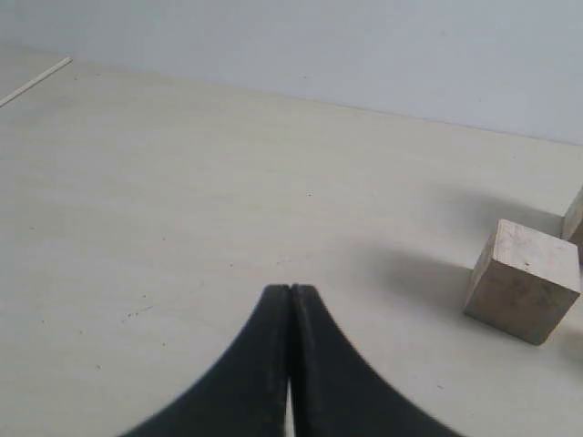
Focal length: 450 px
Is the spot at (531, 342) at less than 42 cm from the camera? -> Yes
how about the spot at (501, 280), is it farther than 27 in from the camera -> No
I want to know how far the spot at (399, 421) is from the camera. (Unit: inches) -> Estimated at 2.4 in.
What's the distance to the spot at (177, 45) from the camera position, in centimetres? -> Maybe 65.7 cm.
